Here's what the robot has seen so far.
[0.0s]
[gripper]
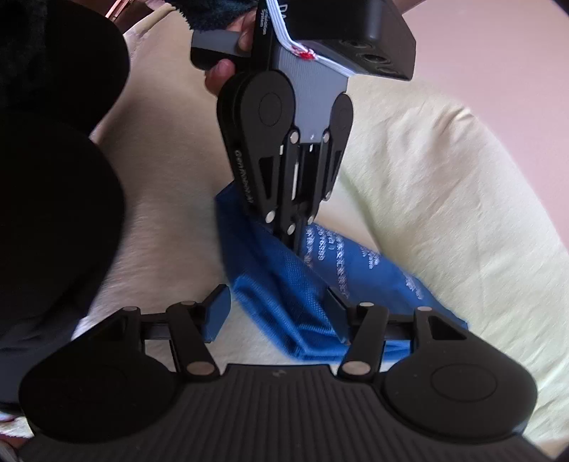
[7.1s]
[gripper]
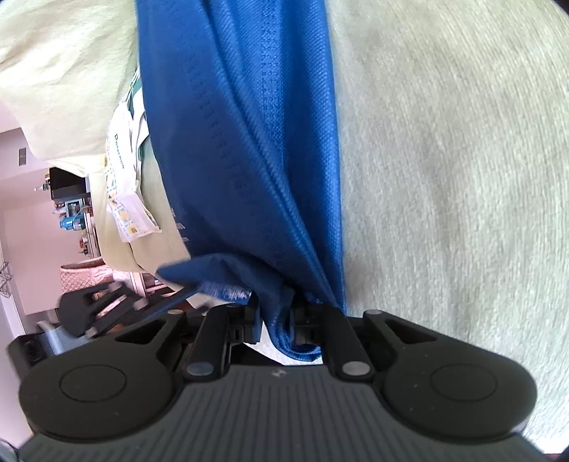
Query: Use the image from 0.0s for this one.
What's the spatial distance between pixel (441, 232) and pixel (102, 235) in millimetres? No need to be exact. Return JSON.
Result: {"answer_mm": 627}
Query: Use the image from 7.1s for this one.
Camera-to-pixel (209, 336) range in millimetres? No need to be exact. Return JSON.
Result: {"answer_mm": 73}
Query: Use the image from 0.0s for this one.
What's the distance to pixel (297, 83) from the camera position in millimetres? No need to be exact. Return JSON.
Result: {"answer_mm": 134}
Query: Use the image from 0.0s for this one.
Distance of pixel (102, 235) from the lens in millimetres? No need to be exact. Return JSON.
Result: {"answer_mm": 129}
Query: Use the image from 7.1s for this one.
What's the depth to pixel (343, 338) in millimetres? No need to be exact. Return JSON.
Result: {"answer_mm": 72}
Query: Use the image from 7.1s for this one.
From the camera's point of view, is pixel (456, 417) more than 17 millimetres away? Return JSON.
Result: {"answer": true}
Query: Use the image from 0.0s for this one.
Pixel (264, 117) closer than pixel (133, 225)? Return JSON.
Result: {"answer": true}
